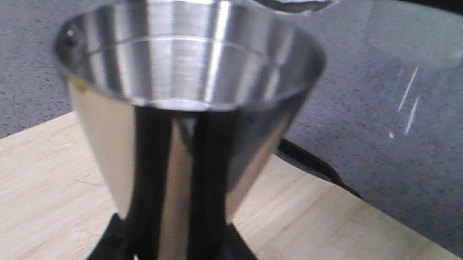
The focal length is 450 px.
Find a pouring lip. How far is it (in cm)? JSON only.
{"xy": [67, 49], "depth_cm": 8.6}
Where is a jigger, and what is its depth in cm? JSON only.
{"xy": [188, 87], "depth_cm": 10.5}
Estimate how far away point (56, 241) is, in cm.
24.2
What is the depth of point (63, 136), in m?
0.316
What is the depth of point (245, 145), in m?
0.070
